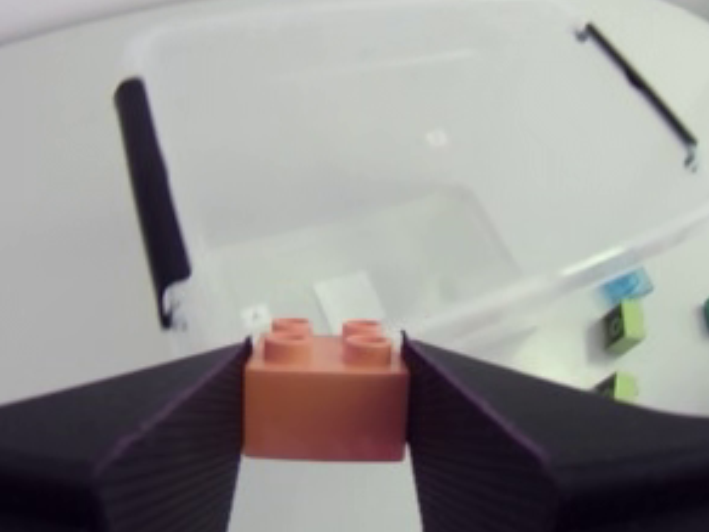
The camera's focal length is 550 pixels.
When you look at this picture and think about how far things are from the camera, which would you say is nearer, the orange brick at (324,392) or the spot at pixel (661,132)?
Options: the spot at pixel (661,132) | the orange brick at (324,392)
the orange brick at (324,392)
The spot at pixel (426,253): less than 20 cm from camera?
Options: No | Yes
No
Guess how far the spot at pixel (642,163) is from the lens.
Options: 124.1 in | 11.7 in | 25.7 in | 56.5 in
11.7 in
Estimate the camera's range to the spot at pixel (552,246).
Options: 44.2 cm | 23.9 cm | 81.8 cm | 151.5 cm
44.2 cm
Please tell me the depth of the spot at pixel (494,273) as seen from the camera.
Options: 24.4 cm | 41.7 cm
41.7 cm
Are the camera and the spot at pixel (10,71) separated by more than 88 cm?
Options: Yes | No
No
